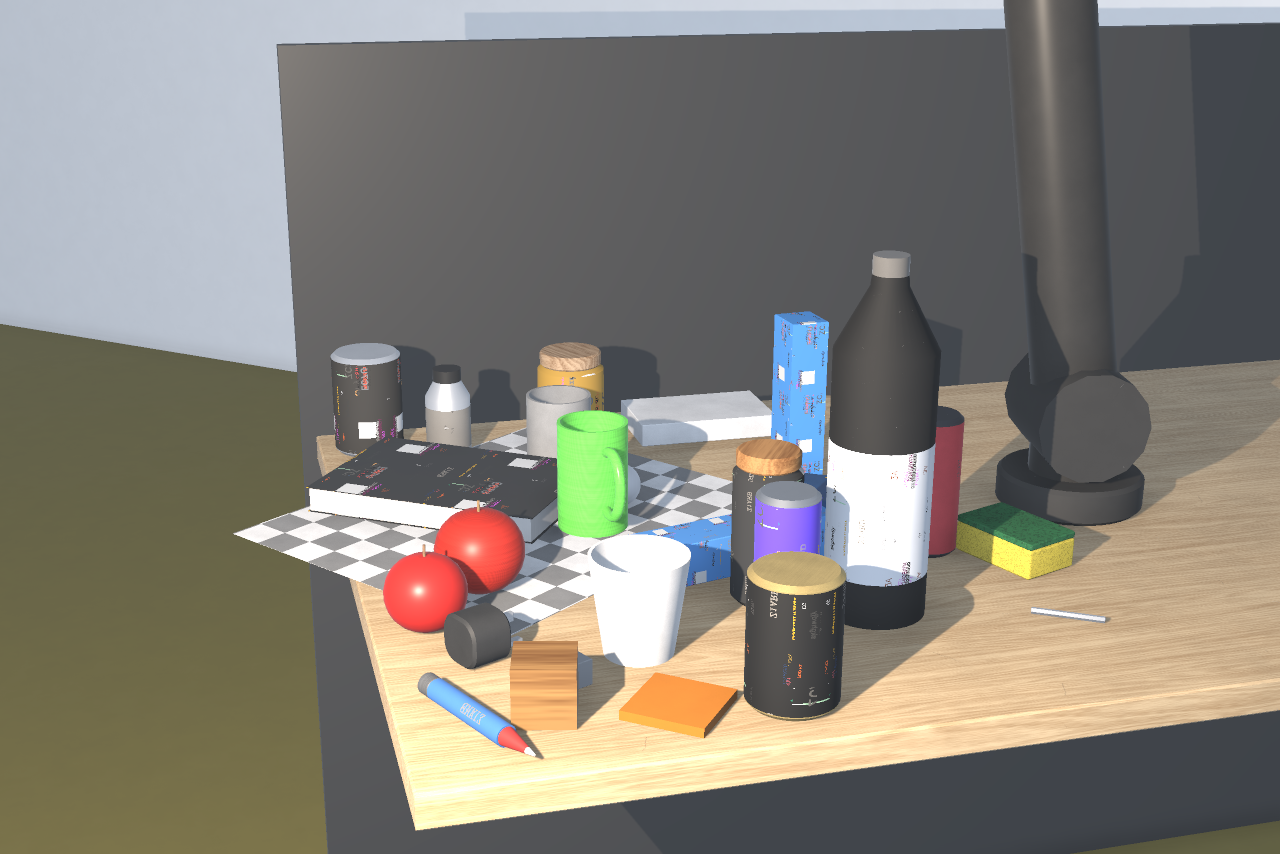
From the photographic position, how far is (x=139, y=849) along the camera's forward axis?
247.7cm

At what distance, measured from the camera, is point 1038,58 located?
1.51m

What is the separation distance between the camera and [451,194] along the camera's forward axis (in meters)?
1.93

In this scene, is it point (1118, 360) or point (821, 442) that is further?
point (1118, 360)

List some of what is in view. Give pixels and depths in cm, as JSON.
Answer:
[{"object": "bottle", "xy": [883, 450], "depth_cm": 135.1}, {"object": "can", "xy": [794, 635], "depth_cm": 122.4}]

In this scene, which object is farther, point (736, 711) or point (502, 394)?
point (502, 394)

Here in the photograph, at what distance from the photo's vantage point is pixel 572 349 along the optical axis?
1.81 metres

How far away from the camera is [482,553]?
1.43 m

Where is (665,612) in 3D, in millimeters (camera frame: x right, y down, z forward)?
(20, 146, 1318)

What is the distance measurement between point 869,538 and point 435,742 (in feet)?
1.31

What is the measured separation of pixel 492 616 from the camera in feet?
4.36

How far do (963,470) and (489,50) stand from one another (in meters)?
0.71

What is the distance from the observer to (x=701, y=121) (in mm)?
1982

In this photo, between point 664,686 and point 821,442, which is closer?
point 664,686

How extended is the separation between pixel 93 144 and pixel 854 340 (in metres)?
4.06

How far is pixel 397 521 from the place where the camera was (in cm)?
162.2

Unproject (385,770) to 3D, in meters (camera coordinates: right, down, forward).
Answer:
(-0.325, 0.439, 2.137)

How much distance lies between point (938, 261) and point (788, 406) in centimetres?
53.2
